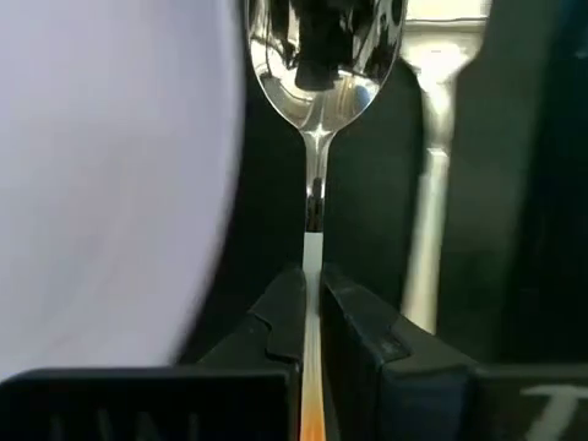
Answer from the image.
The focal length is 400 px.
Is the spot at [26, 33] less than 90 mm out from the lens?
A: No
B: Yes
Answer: A: No
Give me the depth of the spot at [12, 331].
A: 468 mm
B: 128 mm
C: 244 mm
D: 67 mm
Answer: B: 128 mm
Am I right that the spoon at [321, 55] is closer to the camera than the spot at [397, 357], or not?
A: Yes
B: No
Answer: B: No
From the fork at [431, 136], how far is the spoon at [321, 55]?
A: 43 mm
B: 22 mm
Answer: A: 43 mm
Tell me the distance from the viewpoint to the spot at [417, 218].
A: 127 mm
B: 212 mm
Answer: A: 127 mm
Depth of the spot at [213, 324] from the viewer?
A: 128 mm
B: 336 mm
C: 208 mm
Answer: A: 128 mm
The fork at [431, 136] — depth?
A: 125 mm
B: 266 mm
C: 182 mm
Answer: A: 125 mm
